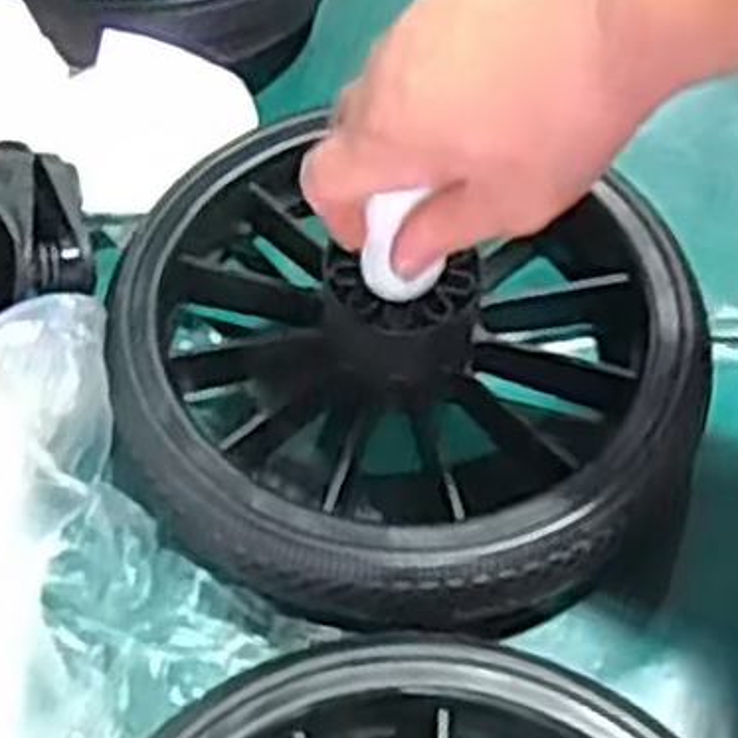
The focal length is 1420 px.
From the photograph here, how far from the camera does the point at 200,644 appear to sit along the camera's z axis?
0.505m

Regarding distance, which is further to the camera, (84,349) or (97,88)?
(97,88)

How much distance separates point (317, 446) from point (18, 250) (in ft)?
0.455

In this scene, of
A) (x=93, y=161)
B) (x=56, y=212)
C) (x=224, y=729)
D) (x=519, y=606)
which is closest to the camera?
(x=224, y=729)

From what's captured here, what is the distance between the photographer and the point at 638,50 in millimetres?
387

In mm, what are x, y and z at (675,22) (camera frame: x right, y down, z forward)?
(82, -93, 379)

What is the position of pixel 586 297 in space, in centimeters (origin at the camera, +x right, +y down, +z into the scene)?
(8.5, -2.8, 56.3)

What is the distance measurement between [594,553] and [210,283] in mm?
184

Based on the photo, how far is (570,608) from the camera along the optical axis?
20.54 inches

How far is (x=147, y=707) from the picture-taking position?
0.487 metres

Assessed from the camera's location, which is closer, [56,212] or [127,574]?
[127,574]

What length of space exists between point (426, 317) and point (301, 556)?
98 millimetres

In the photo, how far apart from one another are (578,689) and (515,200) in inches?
6.20

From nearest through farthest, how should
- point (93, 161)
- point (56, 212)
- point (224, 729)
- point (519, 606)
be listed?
point (224, 729) → point (519, 606) → point (56, 212) → point (93, 161)

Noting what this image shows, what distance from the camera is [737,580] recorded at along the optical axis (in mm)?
525

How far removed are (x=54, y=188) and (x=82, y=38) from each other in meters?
0.078

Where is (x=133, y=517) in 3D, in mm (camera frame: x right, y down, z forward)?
(-81, 51, 489)

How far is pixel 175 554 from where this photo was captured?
1.668ft

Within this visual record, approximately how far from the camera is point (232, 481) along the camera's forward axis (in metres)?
0.498

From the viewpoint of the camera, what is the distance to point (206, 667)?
0.490 m

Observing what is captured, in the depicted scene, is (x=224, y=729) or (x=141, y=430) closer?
(x=224, y=729)

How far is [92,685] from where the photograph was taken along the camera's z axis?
467mm

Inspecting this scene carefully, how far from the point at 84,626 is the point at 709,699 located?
21.4 cm
